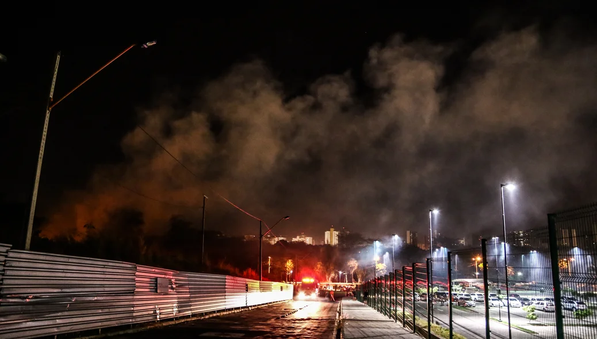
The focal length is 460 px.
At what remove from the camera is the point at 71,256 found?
486 inches

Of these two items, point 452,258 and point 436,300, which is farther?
point 436,300

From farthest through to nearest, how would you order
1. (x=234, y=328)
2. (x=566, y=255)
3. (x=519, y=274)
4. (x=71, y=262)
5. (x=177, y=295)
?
(x=177, y=295)
(x=234, y=328)
(x=71, y=262)
(x=519, y=274)
(x=566, y=255)

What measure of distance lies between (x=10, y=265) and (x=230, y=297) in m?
20.0

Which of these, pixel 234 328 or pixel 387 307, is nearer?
pixel 234 328

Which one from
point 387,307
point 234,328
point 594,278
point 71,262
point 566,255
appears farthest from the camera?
point 387,307

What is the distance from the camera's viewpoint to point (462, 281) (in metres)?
11.9

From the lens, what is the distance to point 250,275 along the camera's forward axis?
7138 cm

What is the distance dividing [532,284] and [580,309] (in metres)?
1.51

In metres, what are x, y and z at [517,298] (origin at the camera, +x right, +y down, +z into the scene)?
(3.84, 2.26, 8.01)

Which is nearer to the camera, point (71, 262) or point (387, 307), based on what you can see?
point (71, 262)

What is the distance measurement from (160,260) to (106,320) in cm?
3060

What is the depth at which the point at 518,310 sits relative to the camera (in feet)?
25.6

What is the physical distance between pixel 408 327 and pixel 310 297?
55113 millimetres

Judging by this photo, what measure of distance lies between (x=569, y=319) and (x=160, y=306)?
15349 mm

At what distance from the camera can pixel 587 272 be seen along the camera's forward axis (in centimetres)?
547

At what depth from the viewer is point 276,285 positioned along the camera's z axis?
4812 cm

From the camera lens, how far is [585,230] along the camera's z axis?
5.53m

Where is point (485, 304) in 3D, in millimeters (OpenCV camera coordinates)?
(3845, 2770, 9391)

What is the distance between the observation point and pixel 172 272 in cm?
1956

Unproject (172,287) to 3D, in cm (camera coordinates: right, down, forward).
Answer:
(-534, 502, 1942)

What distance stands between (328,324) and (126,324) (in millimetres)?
8841

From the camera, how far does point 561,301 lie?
6211 millimetres
